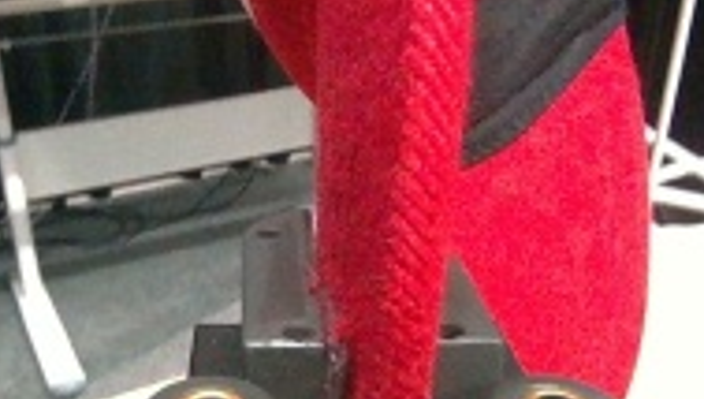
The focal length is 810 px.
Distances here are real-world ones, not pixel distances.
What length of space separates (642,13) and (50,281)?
1.359 metres

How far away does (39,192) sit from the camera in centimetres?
164.1

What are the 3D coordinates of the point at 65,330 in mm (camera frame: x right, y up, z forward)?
(-601, -273, 1623)

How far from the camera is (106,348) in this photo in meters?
1.575

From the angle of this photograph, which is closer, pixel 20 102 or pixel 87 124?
pixel 87 124

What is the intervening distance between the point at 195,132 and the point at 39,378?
2.064 feet

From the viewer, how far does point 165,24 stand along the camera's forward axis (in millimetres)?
2011

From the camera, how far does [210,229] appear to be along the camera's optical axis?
206.9 centimetres

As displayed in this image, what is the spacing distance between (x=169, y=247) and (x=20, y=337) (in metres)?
0.463

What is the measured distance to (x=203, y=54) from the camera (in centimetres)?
212.1

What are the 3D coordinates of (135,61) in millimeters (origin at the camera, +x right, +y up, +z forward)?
(-546, 347, 2011)

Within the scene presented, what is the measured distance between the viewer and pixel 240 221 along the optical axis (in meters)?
2.099

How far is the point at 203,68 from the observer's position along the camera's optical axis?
7.013 ft

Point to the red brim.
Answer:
(404, 180)

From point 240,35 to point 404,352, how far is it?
2.154 meters

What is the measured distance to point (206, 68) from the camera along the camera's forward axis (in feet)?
7.030
